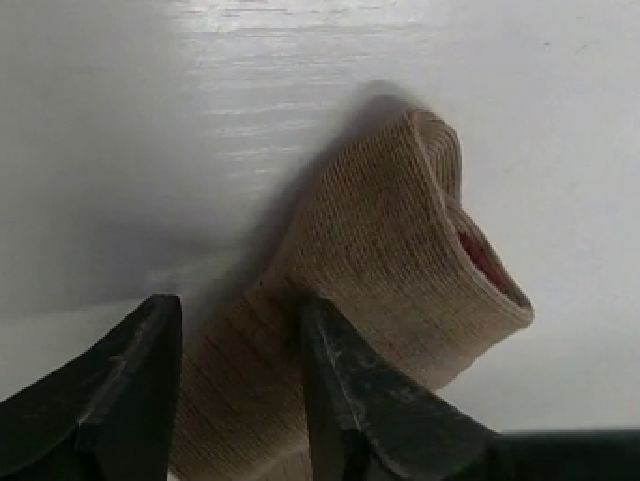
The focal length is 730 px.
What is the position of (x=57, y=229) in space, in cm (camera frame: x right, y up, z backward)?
(-4.9, 0.2, -13.4)

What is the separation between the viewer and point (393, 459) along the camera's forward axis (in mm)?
69

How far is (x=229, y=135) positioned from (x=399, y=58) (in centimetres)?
3.6

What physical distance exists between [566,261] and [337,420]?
13.5 centimetres

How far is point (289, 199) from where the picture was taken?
0.153 metres

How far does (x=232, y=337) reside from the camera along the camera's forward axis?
15.3 cm

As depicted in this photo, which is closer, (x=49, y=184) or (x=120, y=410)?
(x=120, y=410)

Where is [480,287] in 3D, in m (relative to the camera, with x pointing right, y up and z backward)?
(0.030, -0.009, -0.142)

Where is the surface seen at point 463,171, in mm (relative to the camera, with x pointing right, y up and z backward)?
(30, 15, -158)

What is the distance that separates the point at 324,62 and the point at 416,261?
0.134ft

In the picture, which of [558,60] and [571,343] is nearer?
[558,60]

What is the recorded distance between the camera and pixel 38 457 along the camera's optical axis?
0.220 feet

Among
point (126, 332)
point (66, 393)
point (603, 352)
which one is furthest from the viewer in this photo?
point (603, 352)

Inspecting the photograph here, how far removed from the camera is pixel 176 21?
119 mm

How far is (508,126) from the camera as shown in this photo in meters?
0.165

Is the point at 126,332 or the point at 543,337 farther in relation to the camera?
the point at 543,337

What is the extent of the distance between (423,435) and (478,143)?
99mm

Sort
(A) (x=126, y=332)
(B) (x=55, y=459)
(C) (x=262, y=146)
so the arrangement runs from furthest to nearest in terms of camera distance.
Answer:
(C) (x=262, y=146)
(A) (x=126, y=332)
(B) (x=55, y=459)

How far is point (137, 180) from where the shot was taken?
135mm

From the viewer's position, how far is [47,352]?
0.500 feet

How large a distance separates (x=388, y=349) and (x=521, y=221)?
5.8 cm

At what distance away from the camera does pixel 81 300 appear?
14.7 centimetres

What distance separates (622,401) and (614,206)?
0.353 ft
